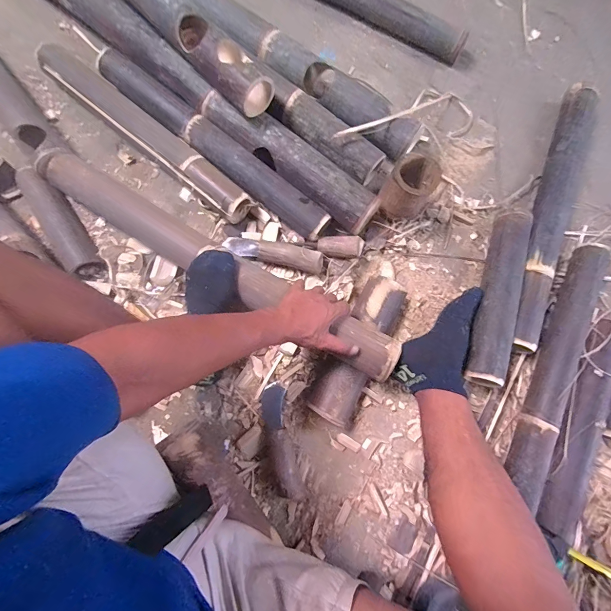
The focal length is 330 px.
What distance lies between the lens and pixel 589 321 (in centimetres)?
61.0

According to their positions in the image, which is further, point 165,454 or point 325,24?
point 325,24

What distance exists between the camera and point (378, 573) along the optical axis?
0.560 meters

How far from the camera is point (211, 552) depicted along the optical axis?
37.5 cm

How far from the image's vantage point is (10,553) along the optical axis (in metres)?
0.250

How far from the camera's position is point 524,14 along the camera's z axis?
2.618 ft

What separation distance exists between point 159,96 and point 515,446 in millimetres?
952

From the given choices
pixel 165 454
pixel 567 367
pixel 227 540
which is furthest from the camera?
pixel 567 367

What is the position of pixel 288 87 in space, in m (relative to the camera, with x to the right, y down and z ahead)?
(-0.034, -0.428, 0.642)

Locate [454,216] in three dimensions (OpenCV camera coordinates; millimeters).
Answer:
(317, -191, 696)

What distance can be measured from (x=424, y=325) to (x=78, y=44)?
1009 millimetres

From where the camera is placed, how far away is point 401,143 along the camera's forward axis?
653 mm

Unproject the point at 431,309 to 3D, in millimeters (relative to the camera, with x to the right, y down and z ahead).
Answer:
(254, 8, 656)

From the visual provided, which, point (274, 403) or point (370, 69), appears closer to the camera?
point (274, 403)

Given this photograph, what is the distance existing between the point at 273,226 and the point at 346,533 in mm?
585

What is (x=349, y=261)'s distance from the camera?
64.5cm

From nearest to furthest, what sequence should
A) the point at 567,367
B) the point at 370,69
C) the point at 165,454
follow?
the point at 165,454
the point at 567,367
the point at 370,69

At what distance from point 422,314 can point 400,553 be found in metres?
0.428

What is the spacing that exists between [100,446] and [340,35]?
0.950m

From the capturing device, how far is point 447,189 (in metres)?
0.701

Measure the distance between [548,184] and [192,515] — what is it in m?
0.852

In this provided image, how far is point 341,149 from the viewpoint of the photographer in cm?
64.0

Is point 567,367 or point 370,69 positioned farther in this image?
point 370,69
